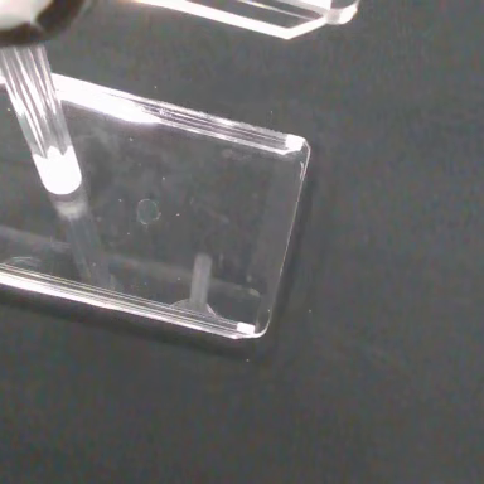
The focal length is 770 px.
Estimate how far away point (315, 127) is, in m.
0.358
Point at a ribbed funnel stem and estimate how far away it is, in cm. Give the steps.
Location: (34, 107)
Edge pixels: (20, 125), (62, 110)
Span in pixels = sqrt((62 - 20)^2 + (125 - 110)^2) = 45 px
True span: about 1.6 cm
Depth = focal length * true span / span in pixels = 770 * 1.6 / 45 = 27.4 cm
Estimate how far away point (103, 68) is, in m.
0.357
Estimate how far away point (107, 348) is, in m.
0.314
